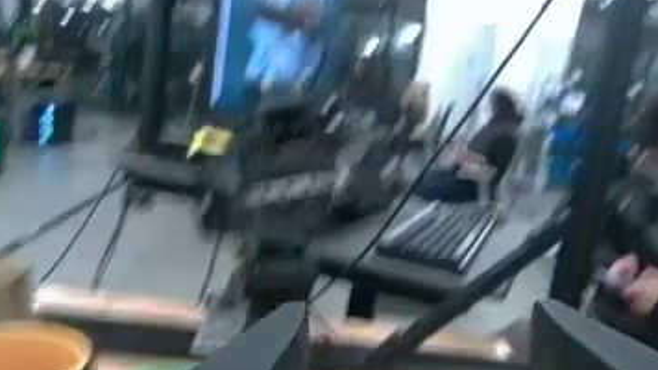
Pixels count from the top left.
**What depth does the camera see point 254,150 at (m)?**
0.518

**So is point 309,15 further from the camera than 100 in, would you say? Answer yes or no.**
No.

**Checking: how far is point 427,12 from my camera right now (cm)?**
483.2

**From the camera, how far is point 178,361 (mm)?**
698

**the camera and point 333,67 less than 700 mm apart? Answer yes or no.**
No.

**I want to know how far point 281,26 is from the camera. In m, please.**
1.316

